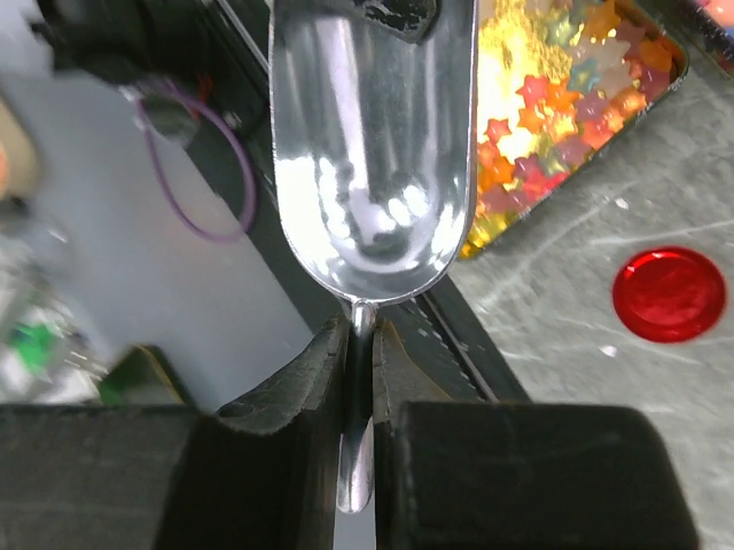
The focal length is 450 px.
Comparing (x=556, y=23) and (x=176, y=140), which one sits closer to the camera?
(x=556, y=23)

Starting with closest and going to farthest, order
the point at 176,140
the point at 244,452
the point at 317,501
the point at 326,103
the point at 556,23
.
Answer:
the point at 244,452
the point at 317,501
the point at 326,103
the point at 556,23
the point at 176,140

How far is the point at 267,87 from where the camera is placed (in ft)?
1.323

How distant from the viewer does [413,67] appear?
0.413ft

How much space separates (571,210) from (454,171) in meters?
0.220

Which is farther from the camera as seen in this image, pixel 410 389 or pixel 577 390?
pixel 577 390

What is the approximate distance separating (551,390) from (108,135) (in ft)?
1.782

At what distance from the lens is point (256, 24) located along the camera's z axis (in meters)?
0.396

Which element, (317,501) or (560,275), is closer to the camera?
(317,501)

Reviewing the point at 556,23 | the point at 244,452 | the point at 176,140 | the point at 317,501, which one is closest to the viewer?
the point at 244,452

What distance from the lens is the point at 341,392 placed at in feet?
0.378

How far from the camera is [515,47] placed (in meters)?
0.297

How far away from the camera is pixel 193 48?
15.57 inches

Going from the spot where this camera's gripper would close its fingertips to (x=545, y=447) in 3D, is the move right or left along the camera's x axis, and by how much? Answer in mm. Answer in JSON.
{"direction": "right", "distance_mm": 17}

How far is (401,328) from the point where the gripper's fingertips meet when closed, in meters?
0.257

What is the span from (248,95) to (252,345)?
0.258 metres

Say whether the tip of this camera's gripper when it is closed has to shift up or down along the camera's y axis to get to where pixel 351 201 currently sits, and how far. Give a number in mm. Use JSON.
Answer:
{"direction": "up", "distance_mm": 39}

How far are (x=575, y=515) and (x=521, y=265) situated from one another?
32.7cm

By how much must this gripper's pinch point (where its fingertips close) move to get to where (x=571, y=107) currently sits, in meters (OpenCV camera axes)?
(0.131, -0.125, 0.138)

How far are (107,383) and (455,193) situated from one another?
66.9cm

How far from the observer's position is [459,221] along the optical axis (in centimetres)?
12.6

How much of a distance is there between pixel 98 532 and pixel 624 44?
0.324 meters

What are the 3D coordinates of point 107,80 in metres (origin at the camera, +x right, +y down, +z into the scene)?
(-0.208, -0.149, 0.347)

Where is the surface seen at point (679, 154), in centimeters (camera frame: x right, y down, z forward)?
(18.8, -7.3, 27.6)

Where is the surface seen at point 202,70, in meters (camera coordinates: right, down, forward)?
(-0.160, -0.187, 0.413)

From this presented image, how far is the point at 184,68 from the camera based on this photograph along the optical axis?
0.396m

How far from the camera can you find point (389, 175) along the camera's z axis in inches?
5.12
